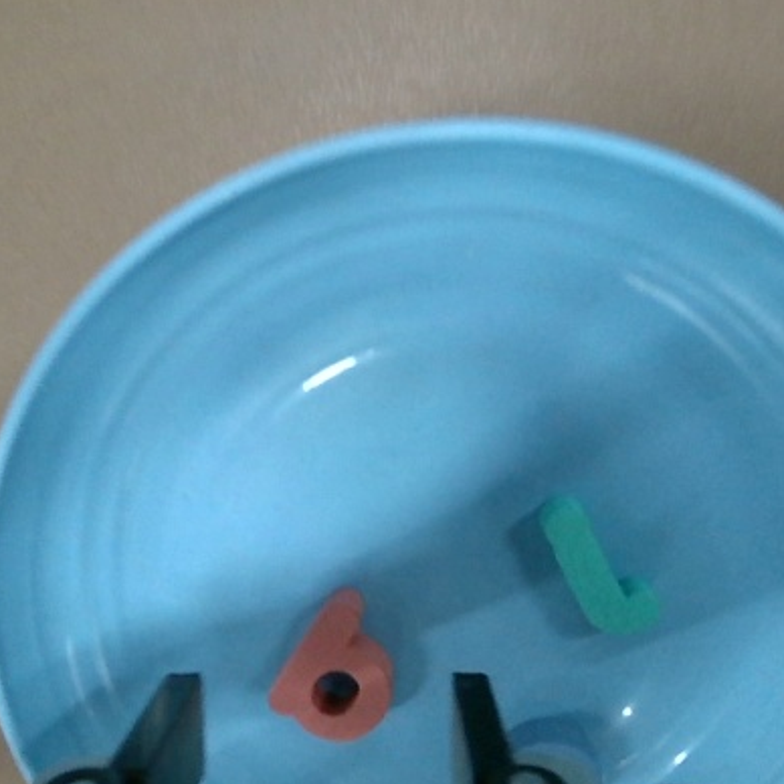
Centering the claw on the round sky-blue plate at 328,287 means moving it 1 millimeter right and 88 millimeters up.
The scene depth at the round sky-blue plate at 328,287 is 155 millimeters.
